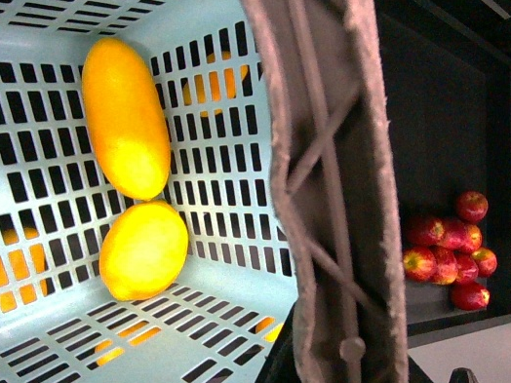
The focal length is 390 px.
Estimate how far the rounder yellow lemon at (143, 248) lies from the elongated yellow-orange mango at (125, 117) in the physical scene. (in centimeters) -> About 9.1 cm
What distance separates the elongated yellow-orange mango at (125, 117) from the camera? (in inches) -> About 10.1 in
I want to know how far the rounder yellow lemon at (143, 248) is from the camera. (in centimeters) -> About 28.0 cm
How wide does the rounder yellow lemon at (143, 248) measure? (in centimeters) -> About 7.3 cm
